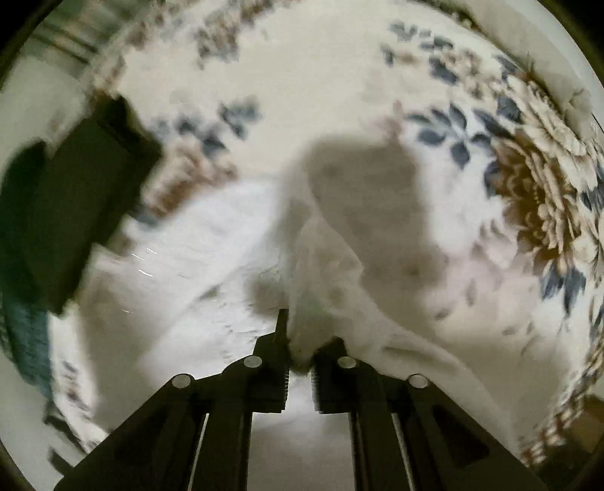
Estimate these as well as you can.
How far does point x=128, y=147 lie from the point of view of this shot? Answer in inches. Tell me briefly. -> 4.8 in or so.
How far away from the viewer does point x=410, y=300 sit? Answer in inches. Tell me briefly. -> Estimated at 4.1 in.
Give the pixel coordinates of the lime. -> The camera can't see the lime from here.
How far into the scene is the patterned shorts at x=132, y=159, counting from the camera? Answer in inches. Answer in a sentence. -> I can't see the patterned shorts here.
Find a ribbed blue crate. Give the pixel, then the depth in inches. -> I can't tell, because I don't see any ribbed blue crate.
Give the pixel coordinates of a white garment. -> x=321, y=272
